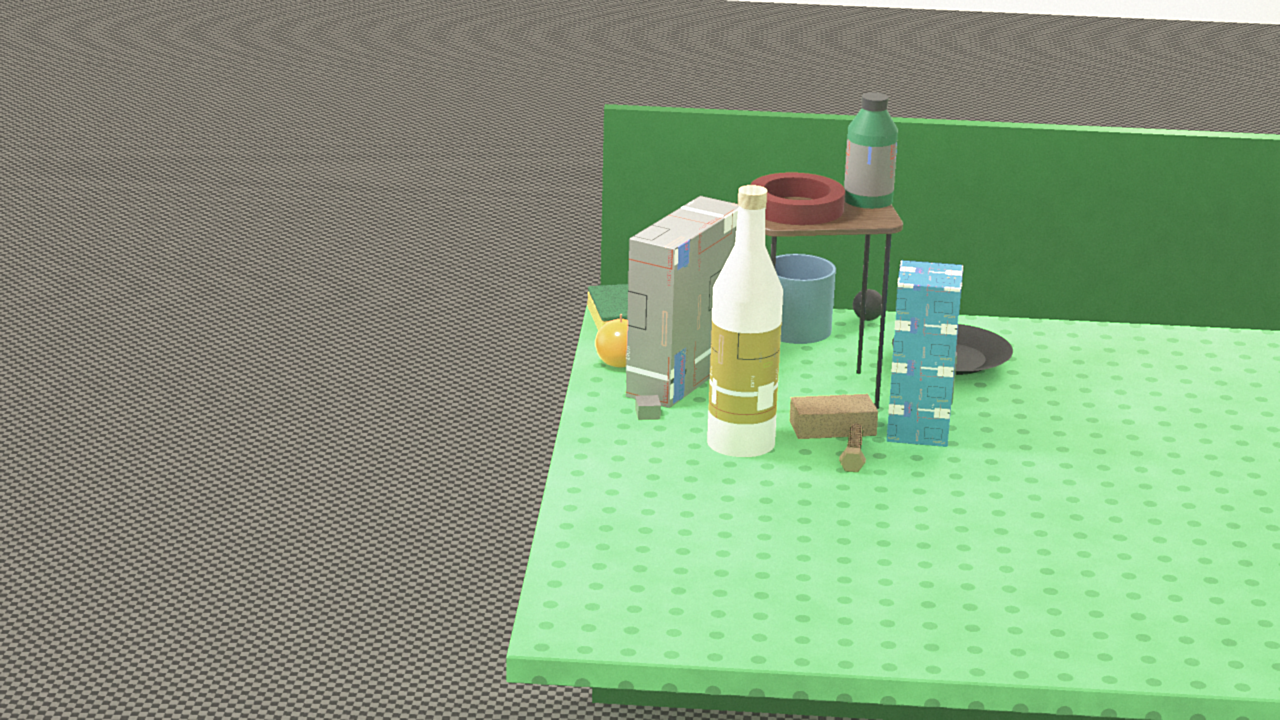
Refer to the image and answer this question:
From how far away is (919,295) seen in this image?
2696 millimetres

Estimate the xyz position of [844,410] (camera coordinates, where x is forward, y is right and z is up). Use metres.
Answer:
(2.773, 0.231, -0.057)

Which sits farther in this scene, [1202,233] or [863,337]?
[1202,233]

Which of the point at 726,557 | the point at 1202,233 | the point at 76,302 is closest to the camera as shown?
the point at 726,557

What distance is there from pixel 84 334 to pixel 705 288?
2.463 m

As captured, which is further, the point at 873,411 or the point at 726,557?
the point at 873,411

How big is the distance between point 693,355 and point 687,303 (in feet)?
0.246

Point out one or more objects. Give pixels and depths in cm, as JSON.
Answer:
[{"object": "box", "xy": [832, 415], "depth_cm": 276.7}]

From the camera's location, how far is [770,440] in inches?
107.80

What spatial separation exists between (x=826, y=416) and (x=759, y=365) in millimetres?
127

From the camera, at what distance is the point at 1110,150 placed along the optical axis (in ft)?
11.001

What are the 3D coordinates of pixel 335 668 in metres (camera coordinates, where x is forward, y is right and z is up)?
(3.839, -0.476, -0.482)

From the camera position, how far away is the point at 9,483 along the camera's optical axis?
4.386 meters

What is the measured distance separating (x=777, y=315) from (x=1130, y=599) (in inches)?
19.61

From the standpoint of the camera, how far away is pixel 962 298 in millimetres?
3455

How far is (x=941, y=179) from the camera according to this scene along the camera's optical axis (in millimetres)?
3386

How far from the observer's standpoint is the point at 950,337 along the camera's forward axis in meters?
2.710

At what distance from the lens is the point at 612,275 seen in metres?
3.478
